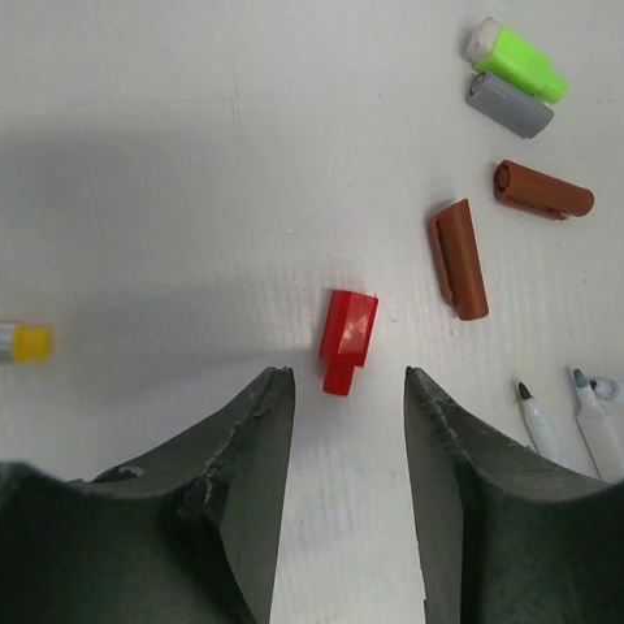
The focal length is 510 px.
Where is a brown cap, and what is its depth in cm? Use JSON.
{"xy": [527, 189], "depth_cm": 18.4}
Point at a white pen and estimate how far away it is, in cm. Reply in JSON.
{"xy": [536, 421], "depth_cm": 19.5}
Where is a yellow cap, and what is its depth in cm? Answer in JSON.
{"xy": [33, 338], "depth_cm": 13.5}
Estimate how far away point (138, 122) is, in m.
0.15
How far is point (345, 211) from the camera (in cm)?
17.2
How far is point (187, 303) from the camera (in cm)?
15.6
